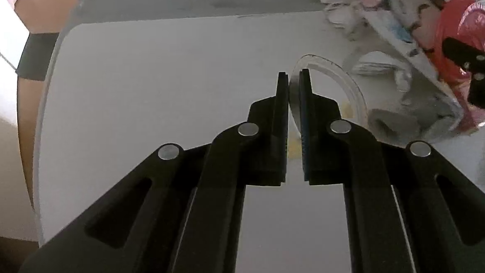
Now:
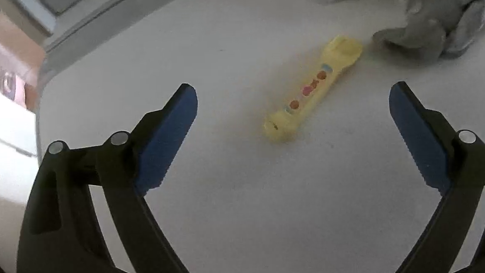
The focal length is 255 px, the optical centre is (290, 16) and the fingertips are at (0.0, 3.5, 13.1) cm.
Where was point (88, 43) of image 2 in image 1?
[131, 10]
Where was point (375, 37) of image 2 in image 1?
[372, 113]
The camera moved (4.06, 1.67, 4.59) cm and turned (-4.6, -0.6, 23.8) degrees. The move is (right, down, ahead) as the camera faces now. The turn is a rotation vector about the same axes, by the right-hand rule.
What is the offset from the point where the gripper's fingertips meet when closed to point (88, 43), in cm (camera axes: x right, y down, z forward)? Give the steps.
Same point in image 1: (131, 10)
Lens distortion: too large to triangulate
Estimated depth ≈ 18.5 cm
Right of the camera ≈ -19.1 cm
Down from the camera ≈ 2.6 cm
From the fingertips = (right, down, depth) - fingertips = (-19.1, 2.6, 18.5) - (0.0, 3.5, 13.1) = (-19.1, -0.9, 5.4) cm
Between the fingers? no
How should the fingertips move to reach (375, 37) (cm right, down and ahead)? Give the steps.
Same point in image 1: (372, 113)
Lens distortion: too large to triangulate
Estimated depth ≈ 15.2 cm
Right of the camera ≈ 5.3 cm
Down from the camera ≈ 1.3 cm
From the fingertips = (right, down, depth) - fingertips = (5.3, 1.3, 15.2) - (0.0, 3.5, 13.1) = (5.3, -2.2, 2.1) cm
Between the fingers? no
